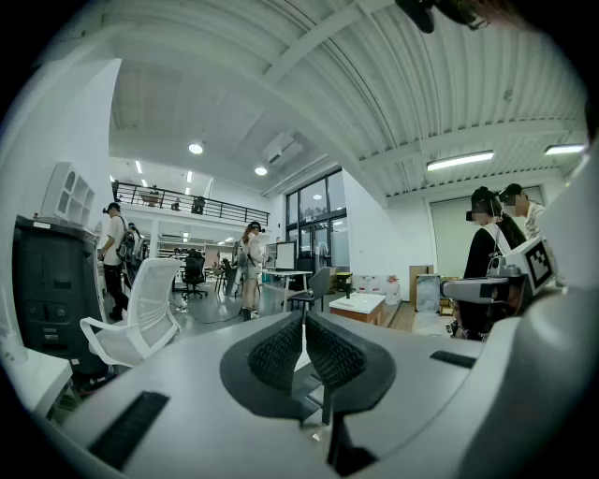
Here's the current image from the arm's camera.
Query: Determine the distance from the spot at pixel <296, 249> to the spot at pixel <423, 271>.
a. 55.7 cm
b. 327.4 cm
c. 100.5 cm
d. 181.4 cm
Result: b
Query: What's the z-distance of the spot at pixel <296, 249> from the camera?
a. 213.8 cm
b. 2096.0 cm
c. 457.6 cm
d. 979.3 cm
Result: a
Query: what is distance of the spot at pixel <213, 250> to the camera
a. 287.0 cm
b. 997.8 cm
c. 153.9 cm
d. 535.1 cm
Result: d
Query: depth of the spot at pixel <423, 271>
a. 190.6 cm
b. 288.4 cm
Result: b
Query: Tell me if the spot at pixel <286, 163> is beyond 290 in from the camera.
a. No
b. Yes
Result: a
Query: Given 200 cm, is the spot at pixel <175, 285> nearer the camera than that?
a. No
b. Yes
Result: a
